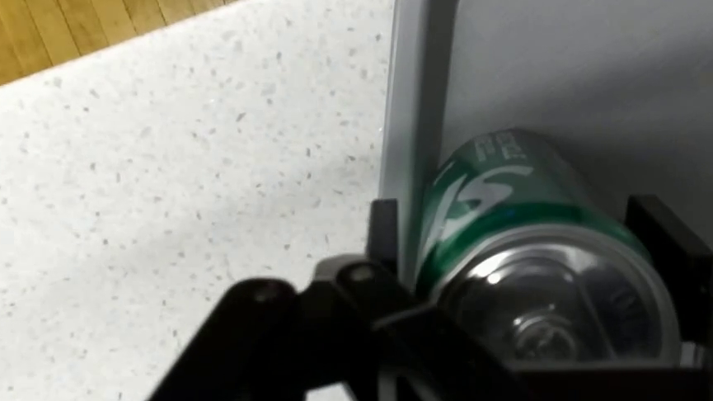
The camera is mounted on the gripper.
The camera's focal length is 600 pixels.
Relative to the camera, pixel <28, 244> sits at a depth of 261 millimeters.
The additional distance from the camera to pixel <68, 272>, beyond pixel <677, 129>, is 48 millimeters.
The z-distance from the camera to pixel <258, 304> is 114 millimeters.
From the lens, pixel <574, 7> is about 211 millimeters away.
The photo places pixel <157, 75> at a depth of 238 millimeters.
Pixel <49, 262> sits 262 millimeters from the camera.
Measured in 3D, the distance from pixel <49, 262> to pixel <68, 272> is 9 millimeters.
